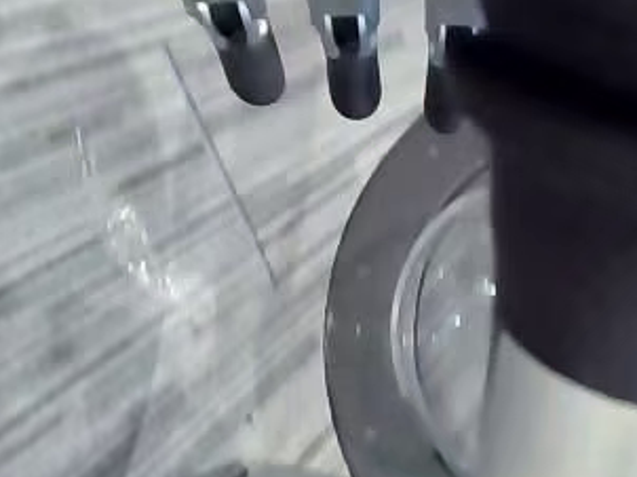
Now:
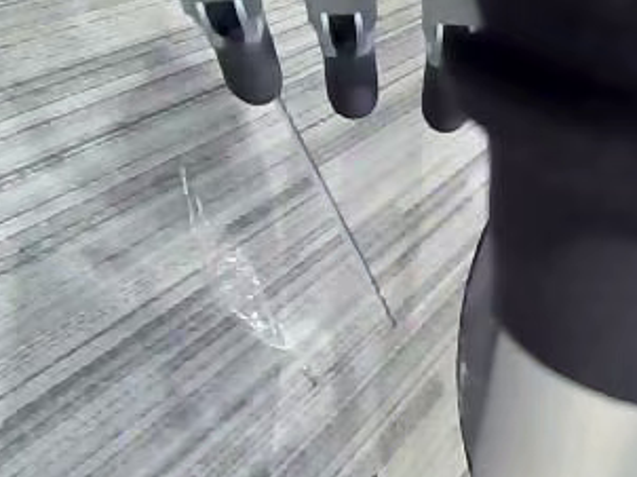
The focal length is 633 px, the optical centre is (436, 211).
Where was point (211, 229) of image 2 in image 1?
[103, 185]
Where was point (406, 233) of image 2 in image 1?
[292, 203]
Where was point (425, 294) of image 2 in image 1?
[307, 260]
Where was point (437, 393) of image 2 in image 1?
[312, 348]
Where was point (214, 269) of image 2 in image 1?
[104, 222]
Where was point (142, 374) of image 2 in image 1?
[29, 312]
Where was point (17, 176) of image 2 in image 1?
out of view
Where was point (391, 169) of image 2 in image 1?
[281, 143]
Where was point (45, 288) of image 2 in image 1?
out of view
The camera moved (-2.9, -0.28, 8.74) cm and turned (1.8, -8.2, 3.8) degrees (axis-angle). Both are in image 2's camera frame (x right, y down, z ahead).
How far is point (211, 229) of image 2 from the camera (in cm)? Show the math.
Match in image 1: (103, 185)
Lens distortion: small
Without the rotation = (103, 185) rotated by (-1.8, 8.2, -3.8) degrees = (211, 224)
Shift in y = 224 - 229 = -5 px, too small to triangulate
Depth by eye ≈ 54.0 cm
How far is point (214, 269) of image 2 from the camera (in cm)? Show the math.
Match in image 1: (104, 222)
Lens distortion: small
Without the rotation = (104, 222) rotated by (-1.8, 8.2, -3.8) degrees = (214, 258)
Shift in y = 258 - 269 = -11 px
Pixels from centre = 258 - 211 = 47 px
Depth = (focal length · move down - pixels from centre · move ahead) / shift = (633 · (-0.28) - 47 · 8.74) / (-11) = (-177.24 - 410.78) / (-11) = -588.02 / (-11) = 53.5 cm
